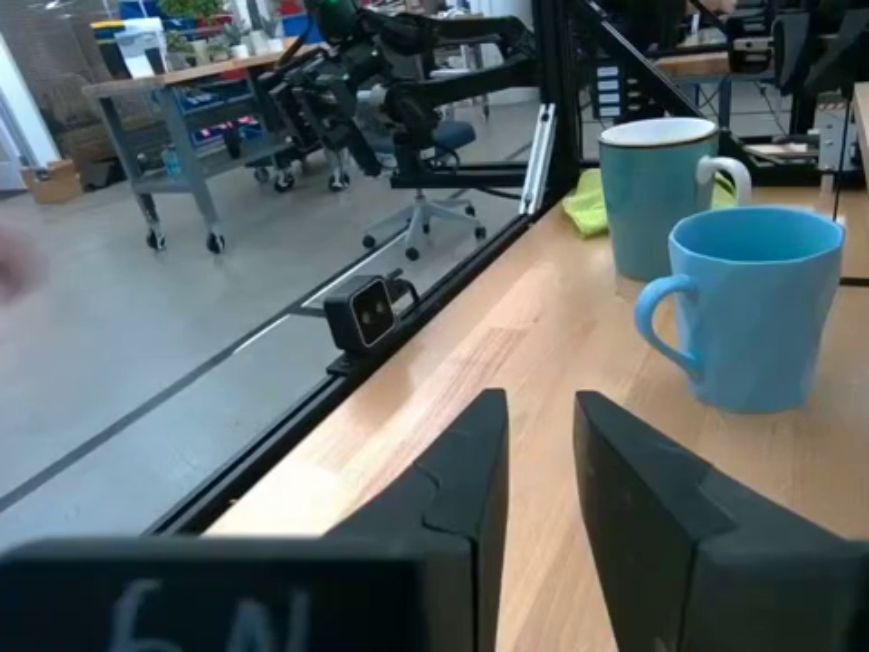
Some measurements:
Query: In a left-right mirrored copy of this photo, which side shows the green cloth at (x=583, y=205), left or right?
1: right 2: left
Result: 2: left
Query: Sorting items by how far they are from the camera, farthest first, does the light-blue mug at (x=741, y=290) come after the blue mug at (x=659, y=162)?
1: no 2: yes
Result: 2: yes
